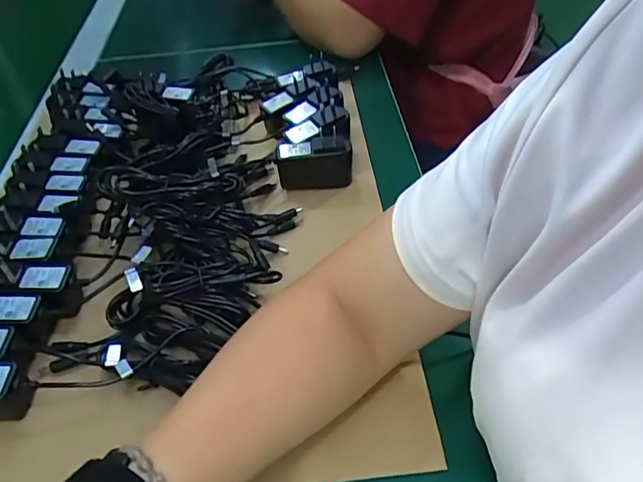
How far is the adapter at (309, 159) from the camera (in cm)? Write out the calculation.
Edge pixels: (275, 162), (352, 162)
Actual size ≈ 7.6 cm
Size in pixels = 352 - 275 = 77 px
Focal length ≈ 520 px
Depth = focal length * actual size / size in pixels = 520 * 7.6 / 77 = 51.3 cm
